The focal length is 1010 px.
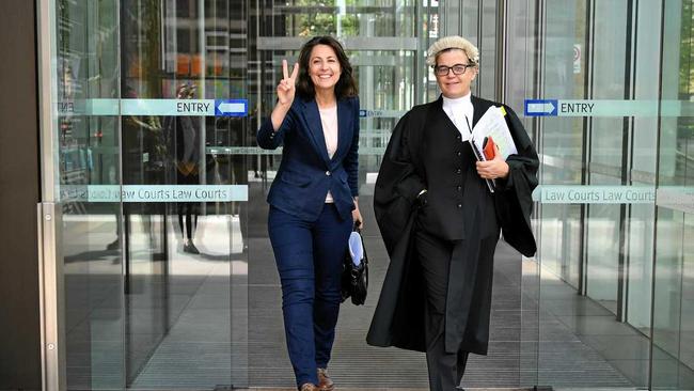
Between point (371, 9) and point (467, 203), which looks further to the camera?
point (371, 9)

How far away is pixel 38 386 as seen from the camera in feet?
14.5

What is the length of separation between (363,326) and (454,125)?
3069 mm

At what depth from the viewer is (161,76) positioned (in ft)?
17.7

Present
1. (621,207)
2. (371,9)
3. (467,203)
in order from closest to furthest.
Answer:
(467,203) → (621,207) → (371,9)

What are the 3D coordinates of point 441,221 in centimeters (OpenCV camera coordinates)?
(41, 11, 441)

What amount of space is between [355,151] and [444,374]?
1.30m

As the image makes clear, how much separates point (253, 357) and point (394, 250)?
73.8 inches

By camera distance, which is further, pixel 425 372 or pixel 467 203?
pixel 425 372

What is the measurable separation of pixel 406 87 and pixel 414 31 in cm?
87

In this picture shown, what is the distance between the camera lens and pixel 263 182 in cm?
1565

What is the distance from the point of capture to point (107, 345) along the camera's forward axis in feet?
15.9

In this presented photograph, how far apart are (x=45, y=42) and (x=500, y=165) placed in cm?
193

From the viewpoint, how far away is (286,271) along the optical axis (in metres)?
4.90

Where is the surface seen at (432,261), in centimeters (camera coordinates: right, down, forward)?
(39, 29, 452)

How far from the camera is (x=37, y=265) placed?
13.9ft

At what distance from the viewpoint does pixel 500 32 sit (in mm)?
10547

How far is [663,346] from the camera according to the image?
4.52 meters

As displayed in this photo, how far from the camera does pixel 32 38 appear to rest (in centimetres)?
397

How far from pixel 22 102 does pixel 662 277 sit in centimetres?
288

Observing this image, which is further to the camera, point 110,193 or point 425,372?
point 425,372

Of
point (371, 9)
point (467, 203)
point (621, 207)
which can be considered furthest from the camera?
point (371, 9)

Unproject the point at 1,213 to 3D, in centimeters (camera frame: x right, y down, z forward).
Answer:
(-142, 7, 414)
